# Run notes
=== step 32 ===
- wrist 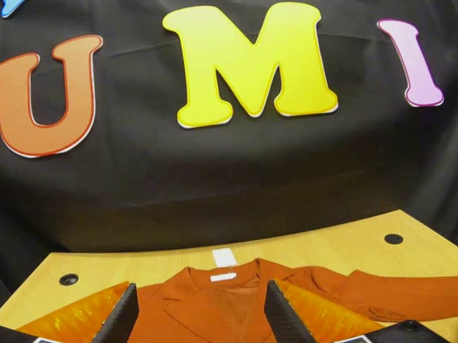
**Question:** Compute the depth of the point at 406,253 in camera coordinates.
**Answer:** 49.4 cm

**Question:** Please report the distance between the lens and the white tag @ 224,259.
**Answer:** 58.5 cm

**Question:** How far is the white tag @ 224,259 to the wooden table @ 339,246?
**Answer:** 28.0 cm

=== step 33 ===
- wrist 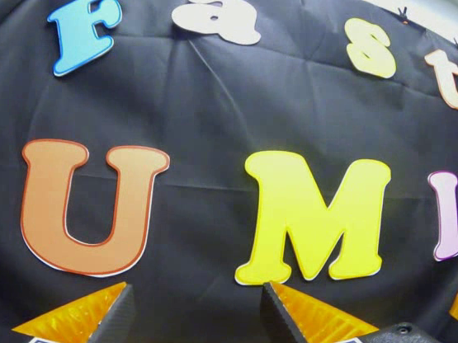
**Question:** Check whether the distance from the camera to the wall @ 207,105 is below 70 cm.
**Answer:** yes

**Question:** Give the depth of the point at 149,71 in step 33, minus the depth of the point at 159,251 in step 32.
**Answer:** -10.7 cm

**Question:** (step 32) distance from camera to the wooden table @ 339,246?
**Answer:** 57.8 cm

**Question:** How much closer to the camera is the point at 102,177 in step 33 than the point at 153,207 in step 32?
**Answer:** 8.2 cm

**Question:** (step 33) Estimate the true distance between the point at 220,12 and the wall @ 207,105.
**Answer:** 32.9 cm

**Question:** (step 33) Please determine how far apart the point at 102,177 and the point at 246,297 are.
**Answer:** 38.5 cm

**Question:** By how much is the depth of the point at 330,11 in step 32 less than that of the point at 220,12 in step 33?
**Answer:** 11.7 cm

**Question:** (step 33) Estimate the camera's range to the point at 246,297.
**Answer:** 45.4 cm

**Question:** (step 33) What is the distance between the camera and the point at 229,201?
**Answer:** 49.1 cm

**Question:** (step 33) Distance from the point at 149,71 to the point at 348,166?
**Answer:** 49.9 cm

